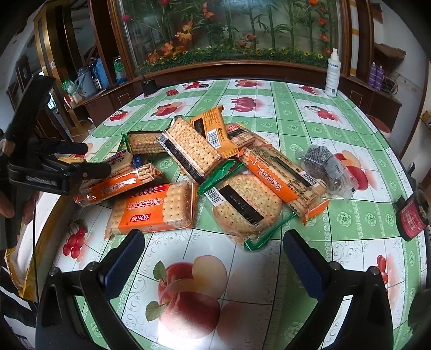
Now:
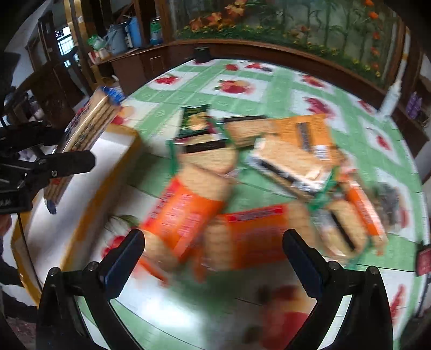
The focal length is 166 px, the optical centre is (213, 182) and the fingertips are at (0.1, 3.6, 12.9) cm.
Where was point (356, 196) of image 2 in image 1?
[254, 164]
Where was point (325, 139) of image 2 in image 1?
[216, 125]
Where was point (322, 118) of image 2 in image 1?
[216, 110]
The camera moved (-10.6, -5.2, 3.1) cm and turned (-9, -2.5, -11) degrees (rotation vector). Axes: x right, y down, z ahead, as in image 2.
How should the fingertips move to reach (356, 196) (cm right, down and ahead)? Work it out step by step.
Same point in image 1: (254, 164)
Lens distortion: too large to triangulate
Estimated depth: about 14.2 cm
Right of the camera: about 16.9 cm
Down from the camera: about 1.7 cm
From the fingertips = (right, down, depth) - fingertips = (16.9, 1.7, 14.2) - (0.1, 3.6, 12.9) = (16.8, -1.9, 1.3) cm
Would closing now pinch that exact spot? no
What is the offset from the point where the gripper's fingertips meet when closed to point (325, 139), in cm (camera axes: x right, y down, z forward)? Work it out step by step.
Same point in image 1: (216, 125)
Lens distortion: too large to triangulate
Estimated depth: about 16.4 cm
Right of the camera: about 13.5 cm
Down from the camera: about -5.2 cm
From the fingertips = (right, down, depth) - fingertips = (13.5, -5.2, 16.4) - (0.1, 3.6, 12.9) = (13.4, -8.8, 3.5) cm
Would closing now pinch that exact spot? no
